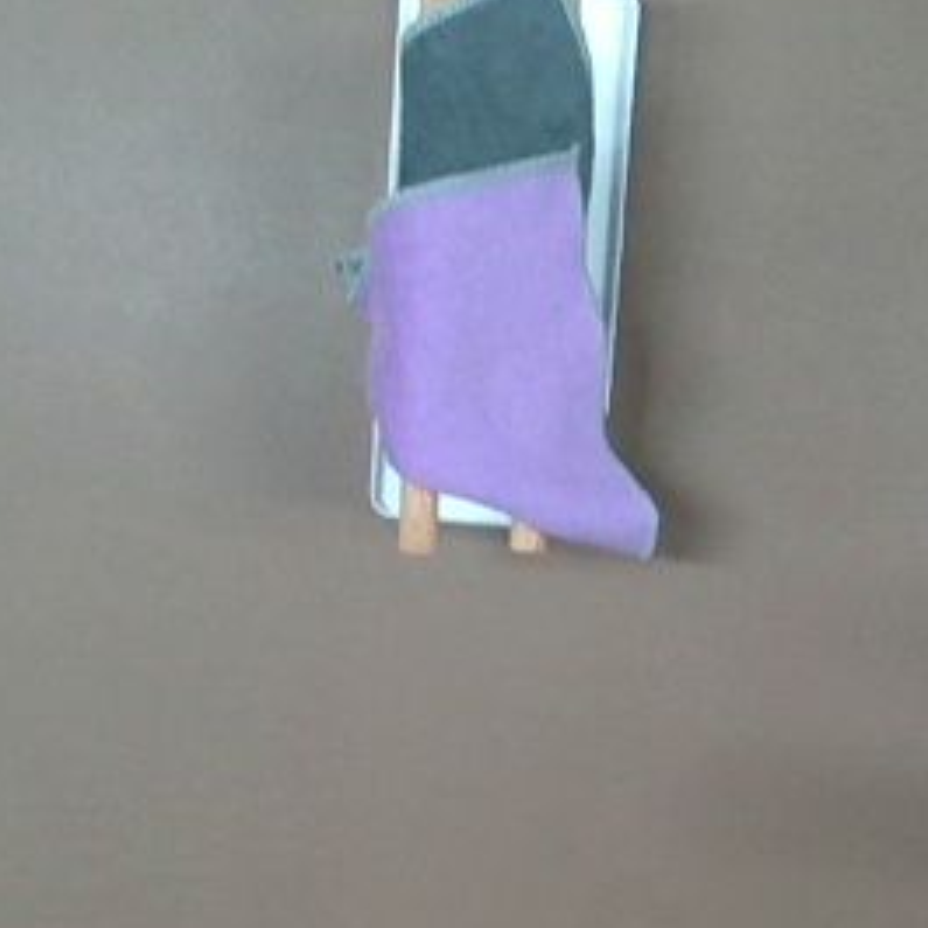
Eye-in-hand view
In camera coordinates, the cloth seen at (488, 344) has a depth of 19.6 inches.
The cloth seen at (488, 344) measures 3.6 inches across.
